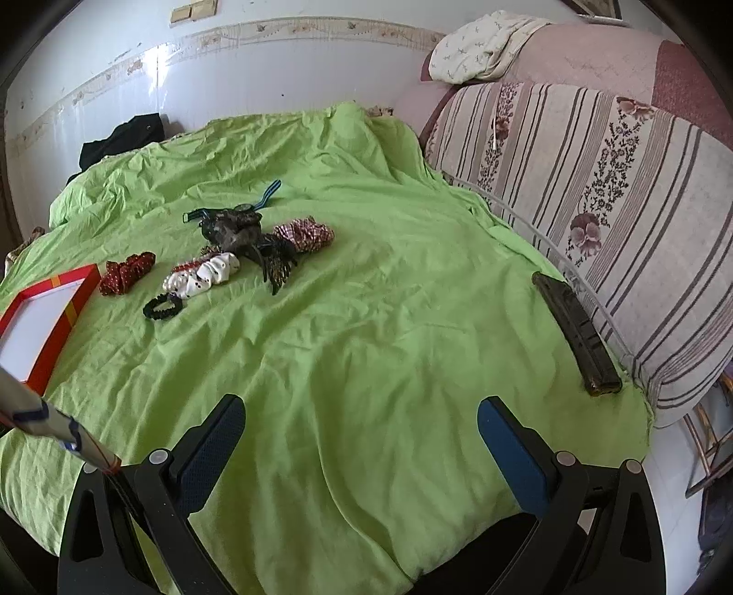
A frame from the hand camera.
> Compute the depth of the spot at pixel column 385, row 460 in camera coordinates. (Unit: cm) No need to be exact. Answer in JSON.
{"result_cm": 17}
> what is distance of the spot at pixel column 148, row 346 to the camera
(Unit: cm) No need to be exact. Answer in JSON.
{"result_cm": 23}
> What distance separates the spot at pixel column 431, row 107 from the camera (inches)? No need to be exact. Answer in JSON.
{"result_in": 23}
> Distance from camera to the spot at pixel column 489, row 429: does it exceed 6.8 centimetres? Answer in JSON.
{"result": true}
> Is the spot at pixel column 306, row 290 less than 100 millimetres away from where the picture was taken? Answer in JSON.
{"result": false}
